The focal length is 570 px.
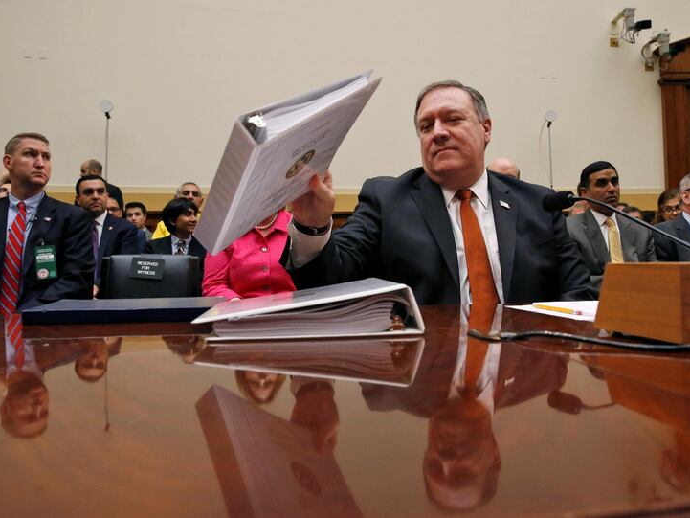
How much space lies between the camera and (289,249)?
1.07 m

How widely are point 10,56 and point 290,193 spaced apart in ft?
16.5

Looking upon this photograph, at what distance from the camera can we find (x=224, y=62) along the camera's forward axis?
5.24 metres

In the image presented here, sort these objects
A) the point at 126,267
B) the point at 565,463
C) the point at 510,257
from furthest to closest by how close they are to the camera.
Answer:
the point at 126,267 > the point at 510,257 > the point at 565,463

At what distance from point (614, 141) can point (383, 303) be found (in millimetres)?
5928

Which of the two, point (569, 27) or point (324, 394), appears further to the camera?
point (569, 27)

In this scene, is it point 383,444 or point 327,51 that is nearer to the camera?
point 383,444

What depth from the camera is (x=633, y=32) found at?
18.9 ft

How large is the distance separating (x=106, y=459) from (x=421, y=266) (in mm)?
1180

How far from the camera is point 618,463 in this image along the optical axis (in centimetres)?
25

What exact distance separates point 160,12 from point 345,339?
530 centimetres

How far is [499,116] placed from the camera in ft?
18.5

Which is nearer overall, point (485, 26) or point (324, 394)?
point (324, 394)

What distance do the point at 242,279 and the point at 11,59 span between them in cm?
397

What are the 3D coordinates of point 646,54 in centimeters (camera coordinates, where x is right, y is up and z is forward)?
(308, 209, 581)

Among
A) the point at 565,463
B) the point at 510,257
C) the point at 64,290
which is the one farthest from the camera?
the point at 64,290

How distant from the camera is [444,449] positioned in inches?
10.7

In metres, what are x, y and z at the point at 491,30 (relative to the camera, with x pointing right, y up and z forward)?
(1.47, 2.29, 5.70)

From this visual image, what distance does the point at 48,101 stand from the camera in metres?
4.88

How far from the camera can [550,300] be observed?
149 cm

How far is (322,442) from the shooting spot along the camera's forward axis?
0.29 meters

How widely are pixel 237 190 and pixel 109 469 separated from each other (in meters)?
0.44

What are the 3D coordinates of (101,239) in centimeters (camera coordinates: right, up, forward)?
(-144, 11, 339)
